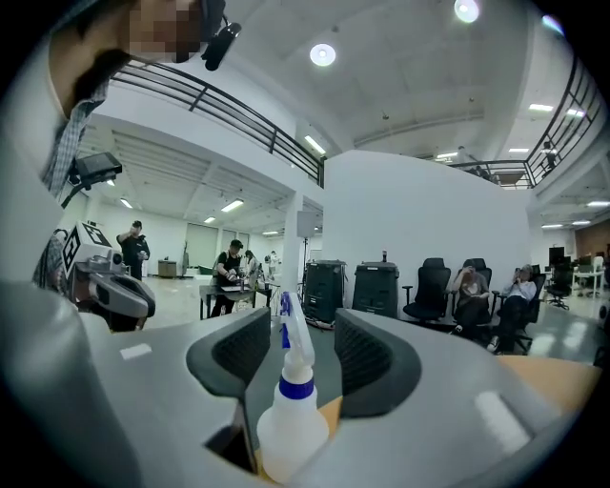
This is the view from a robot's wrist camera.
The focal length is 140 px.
**Order the surface at (437,254) and the surface at (177,252) by distance to the camera: which is closest?
A. the surface at (437,254)
B. the surface at (177,252)**
A. the surface at (437,254)

**How far off is the surface at (190,159) from whoever took this picture?
A. 5.4 m
B. 2.6 m
C. 1.8 m
D. 3.7 m**
C. 1.8 m

**How distant is the surface at (437,254) from the surface at (190,159)?
A. 4.0 m
B. 0.9 m
C. 0.5 m
D. 1.9 m**
A. 4.0 m

**What distance is there between the surface at (193,235) and the surface at (177,252)?
A. 0.5 m
B. 0.9 m**
B. 0.9 m

